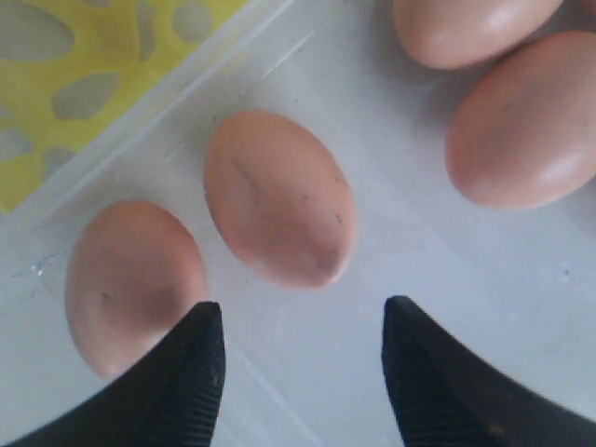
**Question:** Is the fingertip distance to the egg shorter than 6 centimeters? Return a boolean.
**Answer:** True

